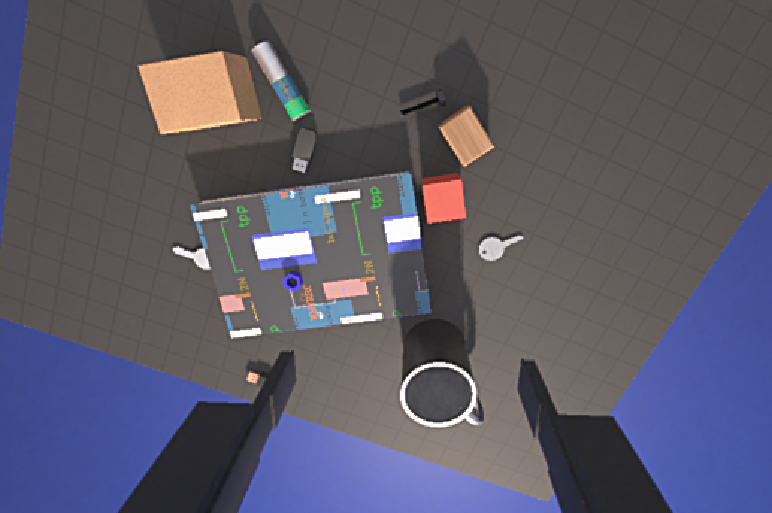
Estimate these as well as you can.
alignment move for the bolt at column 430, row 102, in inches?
0.6 in right, 3.0 in up

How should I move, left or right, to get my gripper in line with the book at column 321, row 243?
Left

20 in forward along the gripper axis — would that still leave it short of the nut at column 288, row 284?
Nope

